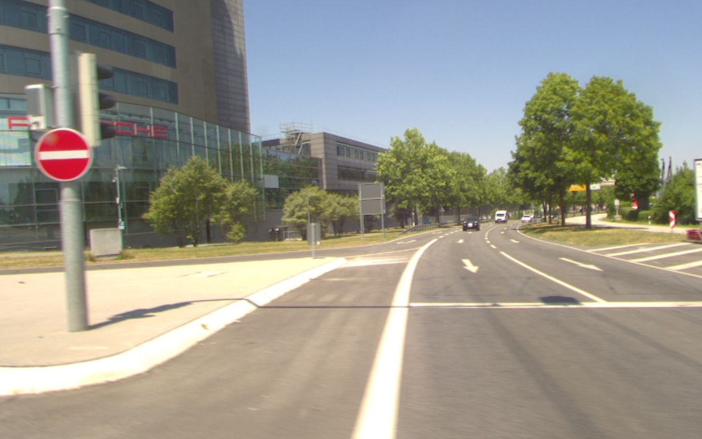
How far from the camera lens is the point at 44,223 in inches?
1371

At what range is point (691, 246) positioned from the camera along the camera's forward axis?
22.8 metres

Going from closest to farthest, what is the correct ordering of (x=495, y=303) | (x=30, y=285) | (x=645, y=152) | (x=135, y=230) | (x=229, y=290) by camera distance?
1. (x=495, y=303)
2. (x=229, y=290)
3. (x=30, y=285)
4. (x=135, y=230)
5. (x=645, y=152)

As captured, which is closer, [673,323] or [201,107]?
[673,323]

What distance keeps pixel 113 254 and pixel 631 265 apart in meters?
20.6

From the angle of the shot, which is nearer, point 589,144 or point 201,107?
point 589,144

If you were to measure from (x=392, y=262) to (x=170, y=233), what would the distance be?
20.6 m

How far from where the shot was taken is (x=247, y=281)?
1229cm

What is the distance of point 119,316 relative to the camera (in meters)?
7.88

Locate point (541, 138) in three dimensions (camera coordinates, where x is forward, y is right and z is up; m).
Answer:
(44.98, 16.12, 6.59)

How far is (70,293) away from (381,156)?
230 ft

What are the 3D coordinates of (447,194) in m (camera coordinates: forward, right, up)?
(77.60, 14.03, 3.49)

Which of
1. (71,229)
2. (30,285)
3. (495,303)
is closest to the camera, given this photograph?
(495,303)

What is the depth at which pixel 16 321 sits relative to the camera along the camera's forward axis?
7.59 meters

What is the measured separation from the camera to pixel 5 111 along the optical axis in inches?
1337

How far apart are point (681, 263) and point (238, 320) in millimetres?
14427

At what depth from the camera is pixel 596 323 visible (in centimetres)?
762

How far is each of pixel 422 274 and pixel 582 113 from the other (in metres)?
34.0

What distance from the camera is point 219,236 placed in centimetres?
5013

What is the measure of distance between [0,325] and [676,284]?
12429 millimetres

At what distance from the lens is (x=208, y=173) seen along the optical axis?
36.0 metres

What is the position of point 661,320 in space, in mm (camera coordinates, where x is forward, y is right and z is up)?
(7708, 4544, -1417)

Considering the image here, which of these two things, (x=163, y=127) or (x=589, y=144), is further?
(x=589, y=144)
